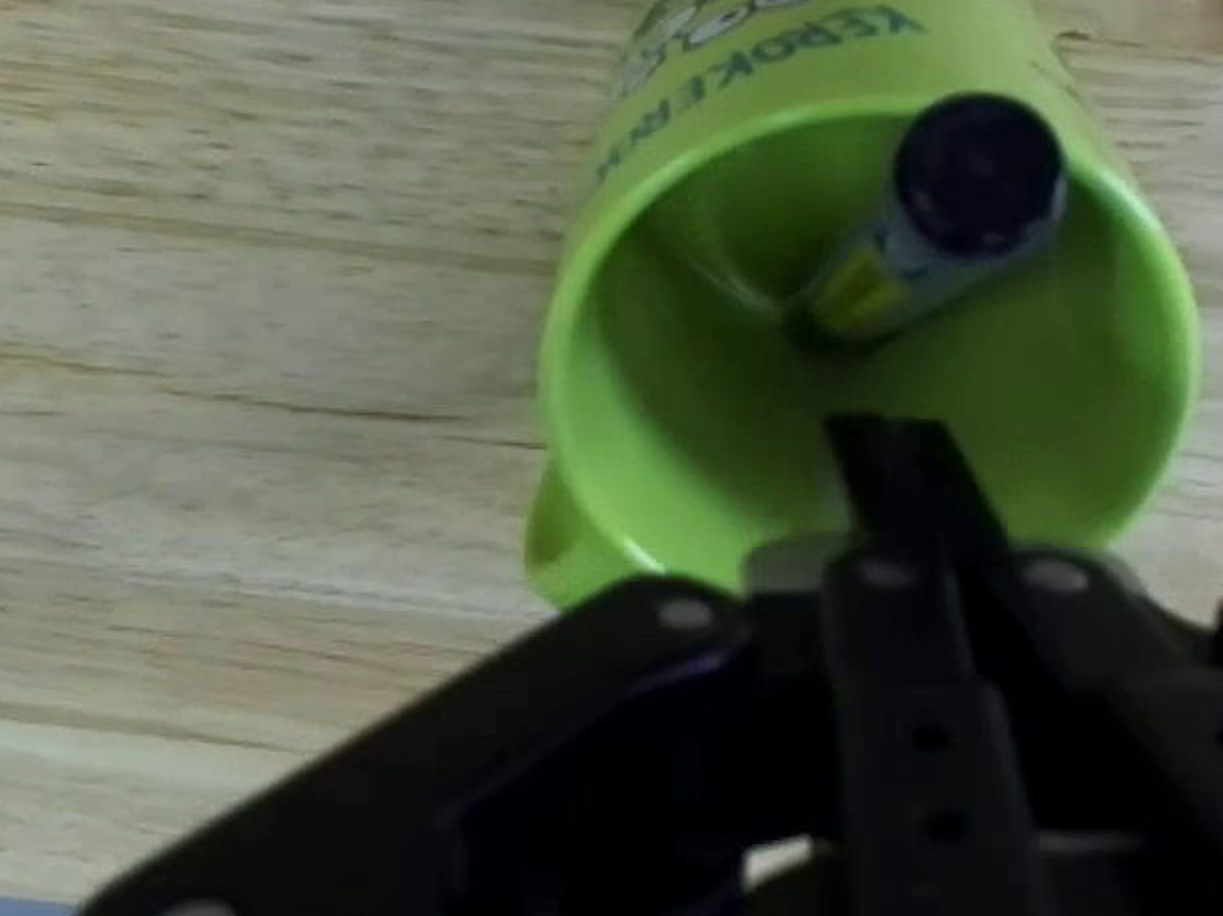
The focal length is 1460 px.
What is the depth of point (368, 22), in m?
0.270
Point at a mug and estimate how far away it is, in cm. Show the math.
Position in the image: (844, 70)
Edges: (557, 269), (1155, 214)
Span in pixels = sqrt((1155 - 557)**2 + (269 - 214)**2) = 601 px
Physical span ~ 7.3 cm
Distance from the camera = focal length * physical span / span in pixels = 1460 * 7.3 / 601 = 17.7 cm
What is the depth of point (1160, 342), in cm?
19.0
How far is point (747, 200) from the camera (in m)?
0.273
